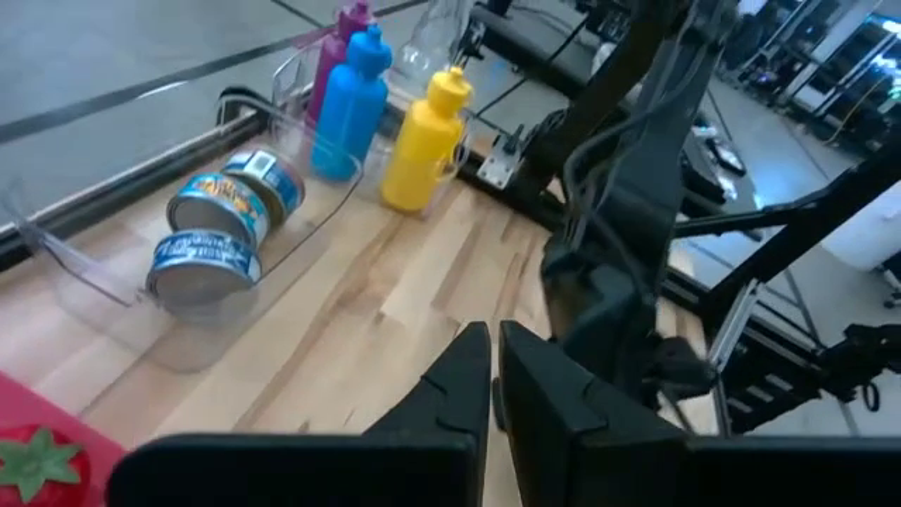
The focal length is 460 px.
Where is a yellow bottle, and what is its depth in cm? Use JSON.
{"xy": [430, 135], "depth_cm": 55.1}
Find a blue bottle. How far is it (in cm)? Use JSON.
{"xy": [355, 89], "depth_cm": 53.0}
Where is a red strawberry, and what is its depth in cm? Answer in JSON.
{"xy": [45, 466], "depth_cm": 25.4}
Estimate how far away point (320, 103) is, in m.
0.62
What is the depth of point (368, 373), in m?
0.44
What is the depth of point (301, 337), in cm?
43.9
